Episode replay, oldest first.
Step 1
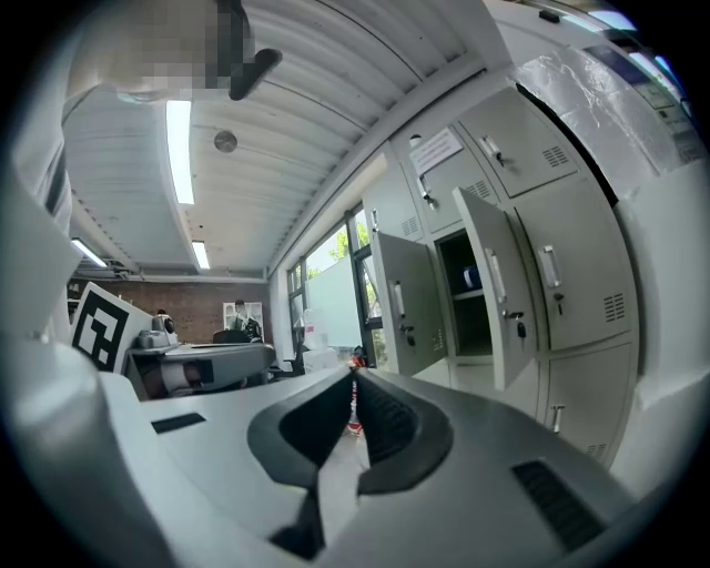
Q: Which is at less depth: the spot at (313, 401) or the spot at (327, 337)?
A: The spot at (313, 401).
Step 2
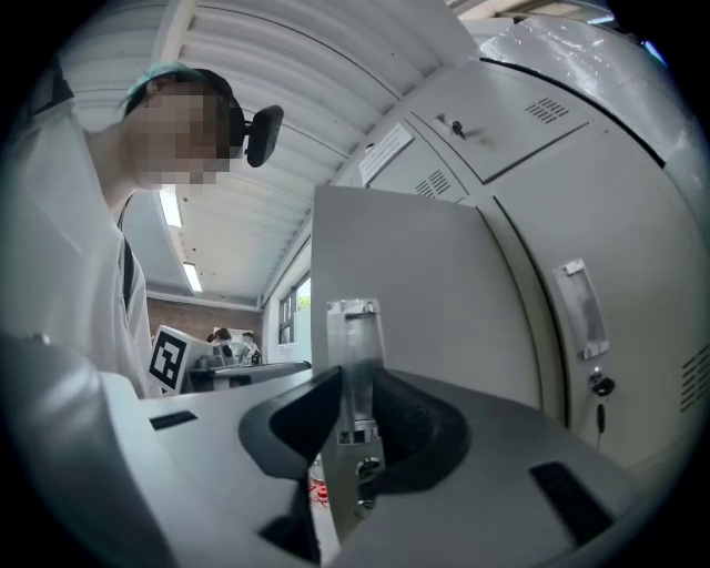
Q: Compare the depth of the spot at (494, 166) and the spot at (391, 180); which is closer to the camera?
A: The spot at (494, 166).
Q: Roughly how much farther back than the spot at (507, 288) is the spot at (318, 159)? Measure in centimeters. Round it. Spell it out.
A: One hundred twenty-eight centimetres.
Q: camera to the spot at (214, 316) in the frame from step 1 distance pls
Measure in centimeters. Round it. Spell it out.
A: Three hundred thirty-seven centimetres.
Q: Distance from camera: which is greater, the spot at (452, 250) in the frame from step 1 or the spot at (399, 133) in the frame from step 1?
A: The spot at (399, 133) in the frame from step 1.
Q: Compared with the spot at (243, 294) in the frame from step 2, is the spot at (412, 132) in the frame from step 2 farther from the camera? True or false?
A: False.
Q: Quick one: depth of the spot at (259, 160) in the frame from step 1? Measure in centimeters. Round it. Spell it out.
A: One hundred forty-five centimetres.
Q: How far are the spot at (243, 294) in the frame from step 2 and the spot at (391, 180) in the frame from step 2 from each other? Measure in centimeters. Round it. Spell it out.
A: Four hundred seventy-two centimetres.
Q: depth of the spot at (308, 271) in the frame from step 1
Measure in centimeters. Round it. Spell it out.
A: Three hundred thirty-three centimetres.
